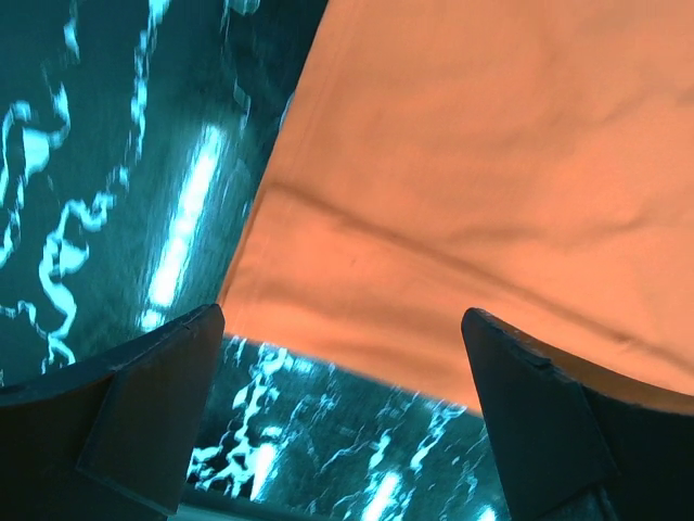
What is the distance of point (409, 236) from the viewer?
0.266 metres

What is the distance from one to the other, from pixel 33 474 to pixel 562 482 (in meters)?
0.091

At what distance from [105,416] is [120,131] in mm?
199

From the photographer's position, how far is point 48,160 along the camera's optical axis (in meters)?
0.229

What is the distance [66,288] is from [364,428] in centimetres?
21.9

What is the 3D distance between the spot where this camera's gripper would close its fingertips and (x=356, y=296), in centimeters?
12.1

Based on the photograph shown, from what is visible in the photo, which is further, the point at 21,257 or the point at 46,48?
the point at 21,257

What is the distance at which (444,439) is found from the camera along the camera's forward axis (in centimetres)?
32.4

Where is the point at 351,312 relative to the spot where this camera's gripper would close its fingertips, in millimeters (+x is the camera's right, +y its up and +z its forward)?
(4, -11, 123)

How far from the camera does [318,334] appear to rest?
0.900ft

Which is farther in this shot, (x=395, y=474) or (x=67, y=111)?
(x=395, y=474)

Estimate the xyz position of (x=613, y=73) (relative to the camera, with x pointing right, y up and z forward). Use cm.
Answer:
(16.0, 11.5, 25.2)

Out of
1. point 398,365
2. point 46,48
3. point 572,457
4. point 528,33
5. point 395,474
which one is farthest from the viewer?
point 395,474

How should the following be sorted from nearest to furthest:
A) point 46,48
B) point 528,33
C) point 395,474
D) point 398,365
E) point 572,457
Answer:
point 572,457, point 46,48, point 528,33, point 398,365, point 395,474

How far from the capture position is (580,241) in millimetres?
281

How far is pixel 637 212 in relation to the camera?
11.04 inches

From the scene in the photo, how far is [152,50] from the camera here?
0.220m

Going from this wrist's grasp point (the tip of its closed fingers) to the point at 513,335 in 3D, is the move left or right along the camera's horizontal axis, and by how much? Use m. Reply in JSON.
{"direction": "right", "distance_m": 0.046}

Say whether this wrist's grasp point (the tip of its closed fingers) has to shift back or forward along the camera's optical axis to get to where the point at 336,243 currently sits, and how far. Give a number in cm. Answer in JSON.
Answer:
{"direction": "forward", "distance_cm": 10.9}

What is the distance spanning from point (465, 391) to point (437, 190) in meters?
0.149

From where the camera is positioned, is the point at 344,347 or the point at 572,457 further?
the point at 344,347

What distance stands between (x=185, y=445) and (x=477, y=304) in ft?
0.698

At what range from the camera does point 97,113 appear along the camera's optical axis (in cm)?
22.6

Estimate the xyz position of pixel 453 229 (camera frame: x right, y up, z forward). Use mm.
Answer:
(67, 22, 268)

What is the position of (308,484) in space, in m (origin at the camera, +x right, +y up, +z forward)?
(-0.031, -0.168, 0.321)

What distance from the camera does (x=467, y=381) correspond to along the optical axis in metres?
0.304

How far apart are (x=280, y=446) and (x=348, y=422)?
0.053 meters
